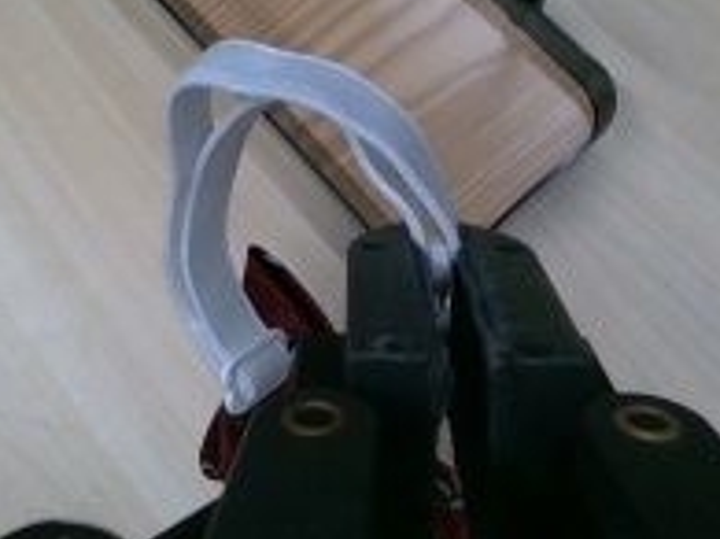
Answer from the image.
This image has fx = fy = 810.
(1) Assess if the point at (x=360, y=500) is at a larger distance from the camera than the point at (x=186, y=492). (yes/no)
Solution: no
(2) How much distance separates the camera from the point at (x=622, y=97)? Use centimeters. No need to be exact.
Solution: about 30 centimeters
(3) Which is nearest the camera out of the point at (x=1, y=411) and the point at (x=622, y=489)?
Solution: the point at (x=622, y=489)
